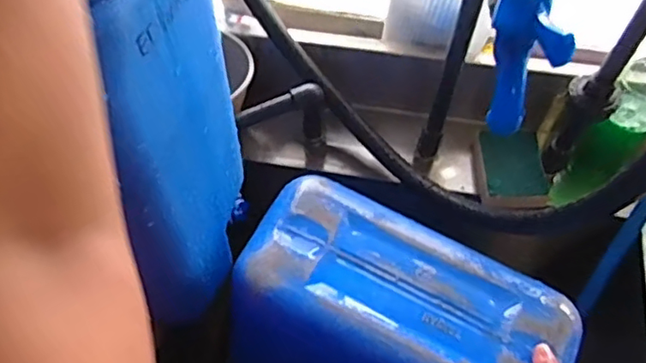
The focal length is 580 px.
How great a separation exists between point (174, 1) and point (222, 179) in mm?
195

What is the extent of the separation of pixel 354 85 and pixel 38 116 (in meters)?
0.576

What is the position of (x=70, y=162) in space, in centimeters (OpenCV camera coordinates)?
(-9.5, -0.7, 21.5)

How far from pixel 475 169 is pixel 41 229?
62.2 cm

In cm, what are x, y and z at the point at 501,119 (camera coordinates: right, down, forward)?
(10.9, -3.7, 36.6)

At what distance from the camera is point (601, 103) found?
2.032 feet

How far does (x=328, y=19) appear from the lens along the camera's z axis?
85.5 cm

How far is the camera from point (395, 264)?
0.549 metres

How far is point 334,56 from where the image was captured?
741mm

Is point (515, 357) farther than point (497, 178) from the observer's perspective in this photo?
No

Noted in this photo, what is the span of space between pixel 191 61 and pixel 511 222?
1.174ft

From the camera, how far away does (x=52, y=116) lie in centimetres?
21.2

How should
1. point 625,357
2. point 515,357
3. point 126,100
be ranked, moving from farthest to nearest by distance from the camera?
point 625,357 > point 515,357 > point 126,100

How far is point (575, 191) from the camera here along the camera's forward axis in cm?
72.7

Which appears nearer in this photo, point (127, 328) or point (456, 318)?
point (127, 328)

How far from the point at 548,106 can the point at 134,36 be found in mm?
573

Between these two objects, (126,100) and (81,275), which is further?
(126,100)

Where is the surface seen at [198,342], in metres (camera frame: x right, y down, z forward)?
(-0.220, 0.282, 0.986)

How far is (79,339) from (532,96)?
68.8 centimetres

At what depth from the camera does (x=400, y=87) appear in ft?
2.448

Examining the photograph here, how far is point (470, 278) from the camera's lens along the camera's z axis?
21.60 inches

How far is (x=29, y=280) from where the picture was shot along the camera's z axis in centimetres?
18.7

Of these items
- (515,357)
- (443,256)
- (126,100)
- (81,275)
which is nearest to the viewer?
(81,275)
